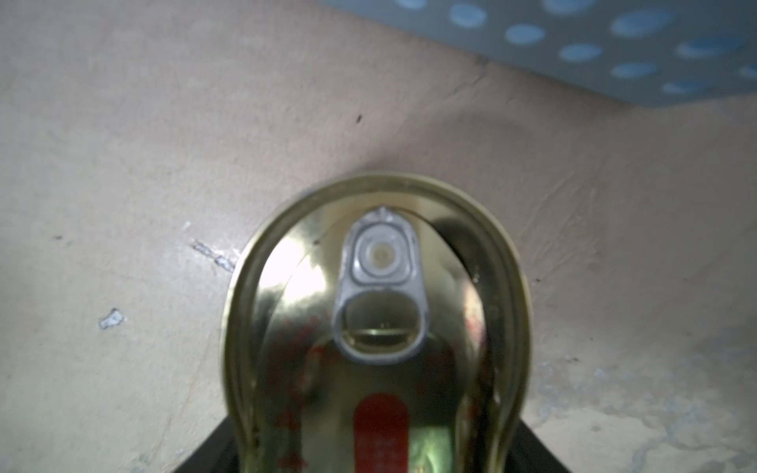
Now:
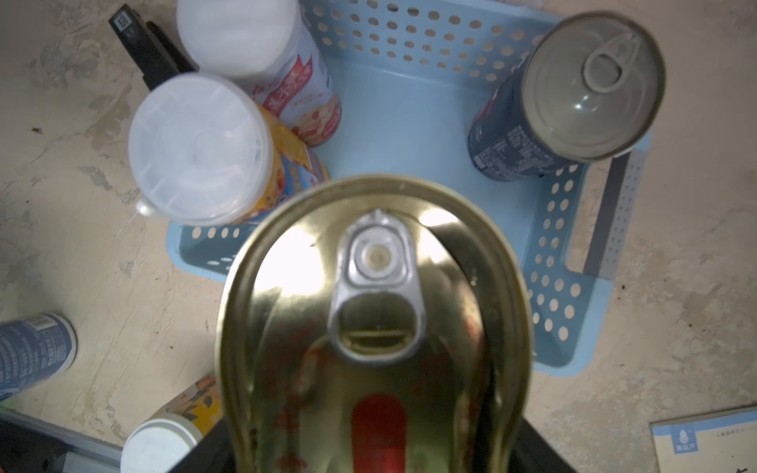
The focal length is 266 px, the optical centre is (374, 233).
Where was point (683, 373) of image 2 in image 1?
out of view
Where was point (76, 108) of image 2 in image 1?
out of view
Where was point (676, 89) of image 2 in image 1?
out of view
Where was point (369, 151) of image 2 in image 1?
out of view
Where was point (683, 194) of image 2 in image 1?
out of view
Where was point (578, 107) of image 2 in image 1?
out of view
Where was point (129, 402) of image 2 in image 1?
out of view
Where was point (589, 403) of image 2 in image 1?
out of view
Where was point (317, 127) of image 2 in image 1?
out of view
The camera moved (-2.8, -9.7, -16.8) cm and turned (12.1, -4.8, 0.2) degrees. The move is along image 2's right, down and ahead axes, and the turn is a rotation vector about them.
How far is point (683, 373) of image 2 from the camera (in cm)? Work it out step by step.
Same point in image 1: out of view, so can't triangulate
Estimated depth ≈ 24.9 cm
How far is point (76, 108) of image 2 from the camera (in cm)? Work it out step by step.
Same point in image 1: out of view, so can't triangulate
Estimated depth ≈ 29.3 cm
